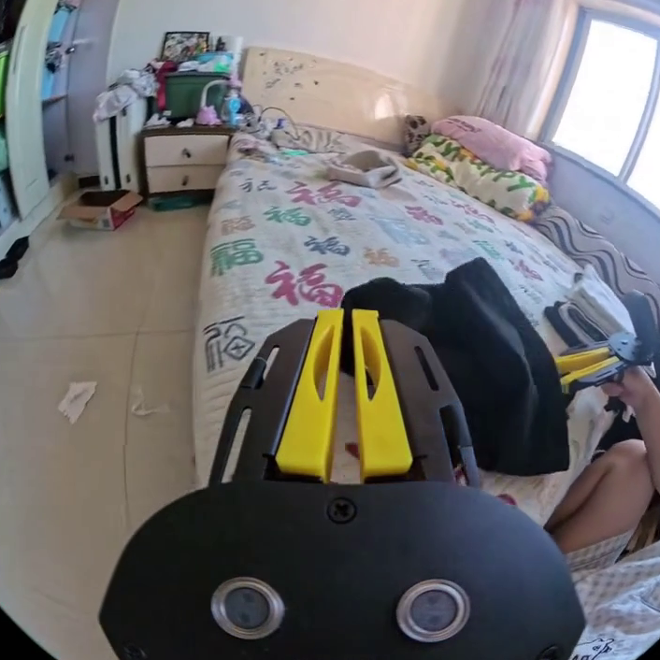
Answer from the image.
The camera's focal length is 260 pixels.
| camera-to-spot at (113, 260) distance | 1065 millimetres. |
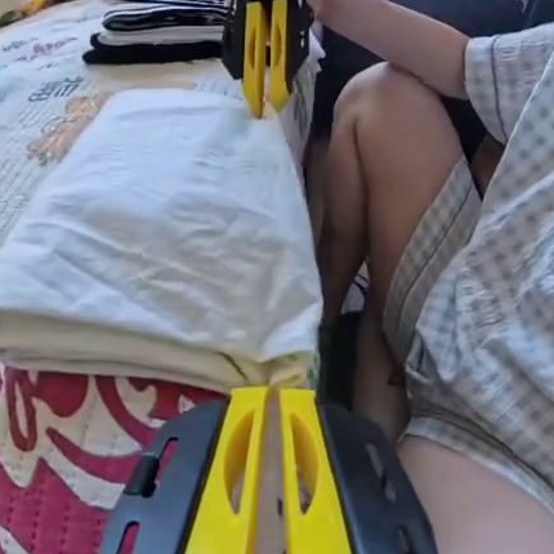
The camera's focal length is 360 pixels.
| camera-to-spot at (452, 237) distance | 472 millimetres. |
